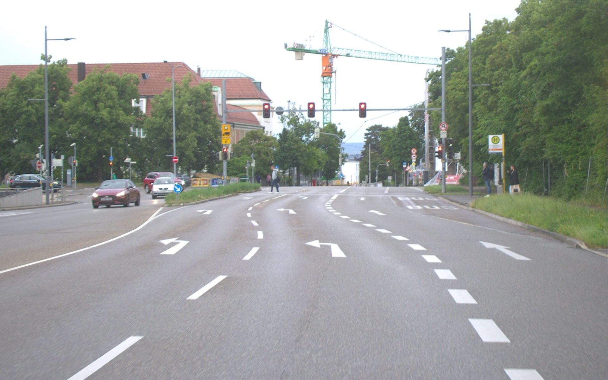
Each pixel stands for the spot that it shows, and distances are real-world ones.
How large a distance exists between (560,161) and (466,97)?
2264 centimetres

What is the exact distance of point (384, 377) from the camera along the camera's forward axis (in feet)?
27.5

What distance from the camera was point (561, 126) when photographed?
175ft

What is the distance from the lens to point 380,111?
7464 centimetres

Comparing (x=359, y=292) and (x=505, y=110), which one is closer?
(x=359, y=292)

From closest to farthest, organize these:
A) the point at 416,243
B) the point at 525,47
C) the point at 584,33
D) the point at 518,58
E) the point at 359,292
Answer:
1. the point at 359,292
2. the point at 416,243
3. the point at 584,33
4. the point at 525,47
5. the point at 518,58

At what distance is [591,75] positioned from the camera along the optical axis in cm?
5041

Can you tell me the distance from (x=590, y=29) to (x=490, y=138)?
20.6 metres

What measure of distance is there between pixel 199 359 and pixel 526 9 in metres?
69.2

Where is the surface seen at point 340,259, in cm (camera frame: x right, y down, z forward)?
(69, 131, 1950)

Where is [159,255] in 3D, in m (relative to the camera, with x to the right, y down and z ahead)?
(-2.62, 1.25, 19.88)

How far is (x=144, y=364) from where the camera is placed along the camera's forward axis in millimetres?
8763

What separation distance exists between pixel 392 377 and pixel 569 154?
45724 mm

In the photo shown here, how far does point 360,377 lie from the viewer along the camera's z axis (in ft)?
28.0

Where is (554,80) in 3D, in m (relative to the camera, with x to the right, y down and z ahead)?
(12.55, -5.22, 53.90)

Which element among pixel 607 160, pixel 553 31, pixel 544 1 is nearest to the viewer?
pixel 607 160

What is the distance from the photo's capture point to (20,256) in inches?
805

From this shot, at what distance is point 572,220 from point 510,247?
235 inches

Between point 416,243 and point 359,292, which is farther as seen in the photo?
point 416,243

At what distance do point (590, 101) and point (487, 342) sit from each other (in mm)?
44615

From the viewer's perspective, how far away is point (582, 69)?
169 ft

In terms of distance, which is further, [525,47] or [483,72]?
[483,72]

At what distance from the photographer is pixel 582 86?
51.1 m
